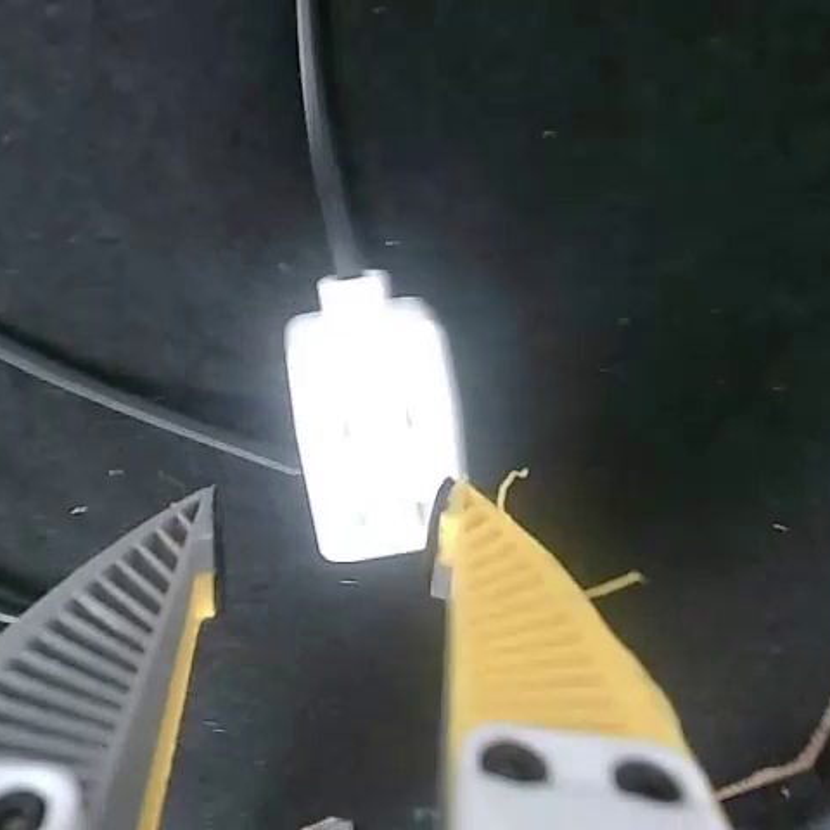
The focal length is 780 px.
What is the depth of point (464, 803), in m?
0.071
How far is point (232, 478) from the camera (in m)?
0.176
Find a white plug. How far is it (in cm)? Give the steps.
Location: (370, 372)
Opposite edges: (296, 426), (455, 401)
Apparent span = sqrt((455 - 296)^2 + (426 - 401)^2) = 161 px
Real span: about 3.1 cm
Distance = focal length * real span / apparent span = 780 * 3.1 / 161 = 15.0 cm
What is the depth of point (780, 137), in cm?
14.8
